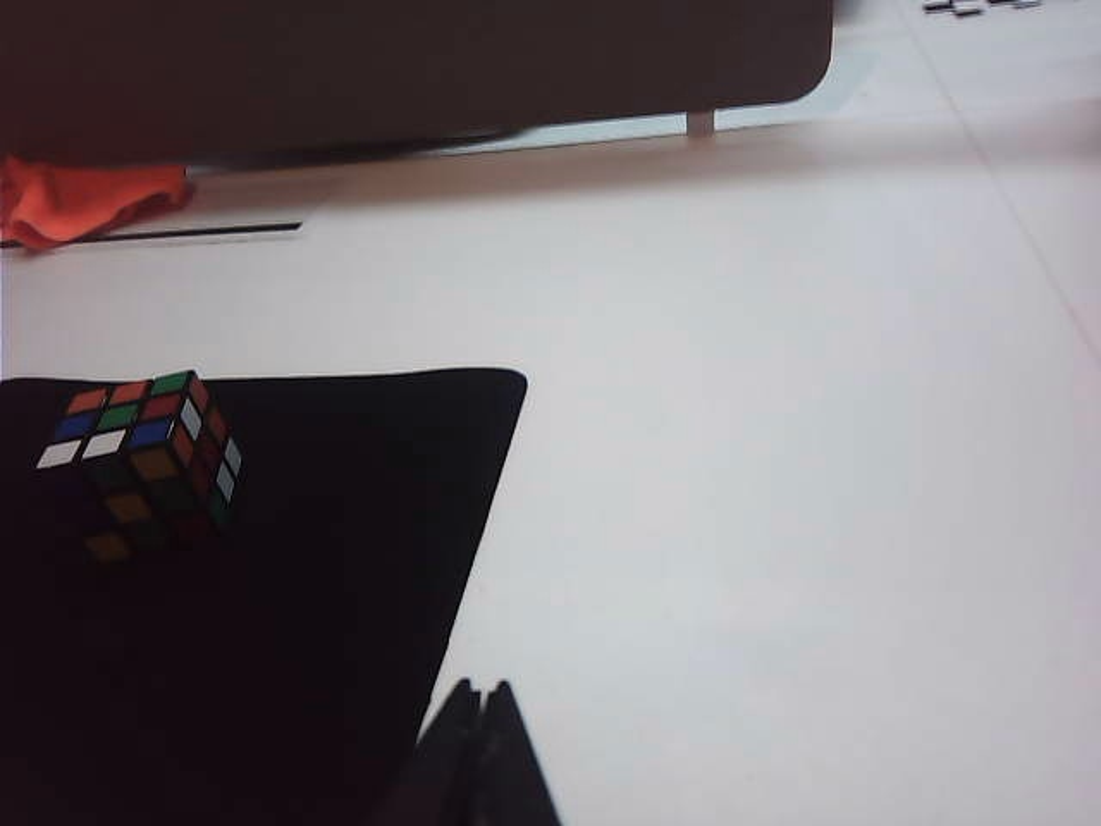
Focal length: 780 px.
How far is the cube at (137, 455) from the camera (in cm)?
35.9
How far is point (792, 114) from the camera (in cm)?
68.1
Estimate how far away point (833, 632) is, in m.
0.280
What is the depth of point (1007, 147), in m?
0.568
